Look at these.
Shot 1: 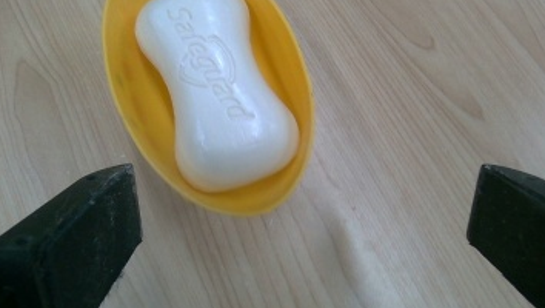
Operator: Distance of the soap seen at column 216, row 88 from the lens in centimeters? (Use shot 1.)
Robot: Seen from the camera, the soap seen at column 216, row 88 lies at a depth of 13.0 centimeters.
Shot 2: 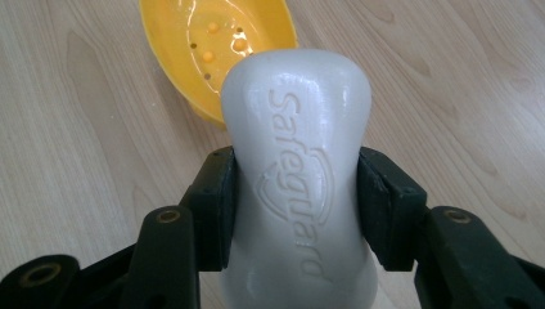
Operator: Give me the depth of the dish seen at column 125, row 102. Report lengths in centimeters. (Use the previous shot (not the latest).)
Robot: The estimated depth of the dish seen at column 125, row 102 from the camera is 13.3 centimeters.
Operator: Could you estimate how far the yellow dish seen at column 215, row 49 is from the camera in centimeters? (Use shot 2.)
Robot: The yellow dish seen at column 215, row 49 sits 17.8 centimeters from the camera.
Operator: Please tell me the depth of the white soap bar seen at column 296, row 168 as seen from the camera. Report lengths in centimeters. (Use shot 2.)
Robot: Seen from the camera, the white soap bar seen at column 296, row 168 lies at a depth of 7.0 centimeters.
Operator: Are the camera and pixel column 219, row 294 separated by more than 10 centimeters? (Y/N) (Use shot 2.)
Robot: Y.
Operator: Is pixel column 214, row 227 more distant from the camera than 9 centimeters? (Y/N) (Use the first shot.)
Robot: Y.
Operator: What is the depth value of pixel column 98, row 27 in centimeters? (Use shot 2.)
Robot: The distance between the lens and pixel column 98, row 27 is 20.9 centimeters.
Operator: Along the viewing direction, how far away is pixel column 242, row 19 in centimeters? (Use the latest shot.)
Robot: Pixel column 242, row 19 has a depth from the camera of 18.2 centimeters.
